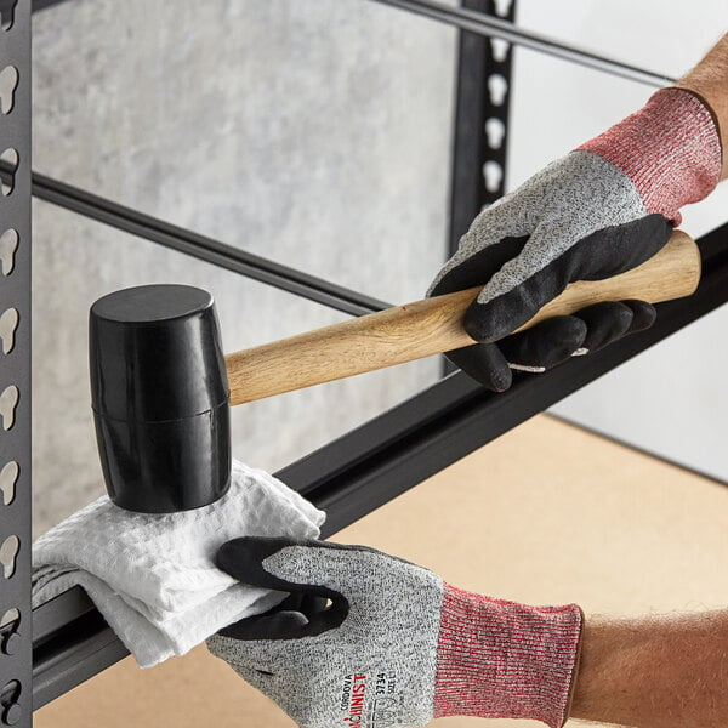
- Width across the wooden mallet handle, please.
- 2.7 centimeters
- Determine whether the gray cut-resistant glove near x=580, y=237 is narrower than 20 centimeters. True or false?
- True
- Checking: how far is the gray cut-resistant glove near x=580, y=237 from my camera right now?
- 112.2 centimeters
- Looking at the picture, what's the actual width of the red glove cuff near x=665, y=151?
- 6.6 centimeters
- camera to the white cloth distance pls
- 99.8 centimeters
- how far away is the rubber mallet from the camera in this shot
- 98.0 centimeters
